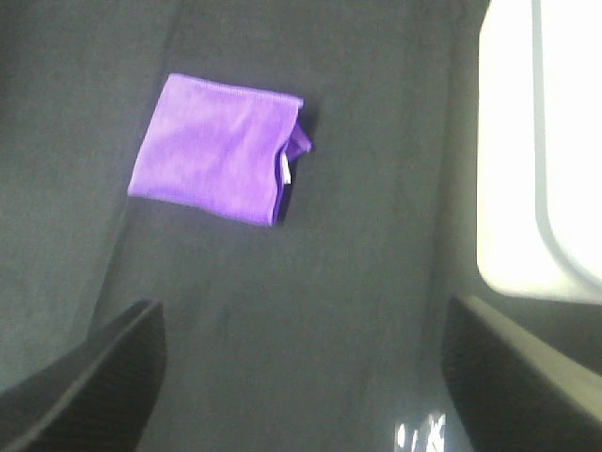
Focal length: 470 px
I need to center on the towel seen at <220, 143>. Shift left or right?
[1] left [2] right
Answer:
1
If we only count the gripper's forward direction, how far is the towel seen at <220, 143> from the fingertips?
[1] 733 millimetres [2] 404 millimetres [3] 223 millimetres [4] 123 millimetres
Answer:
2
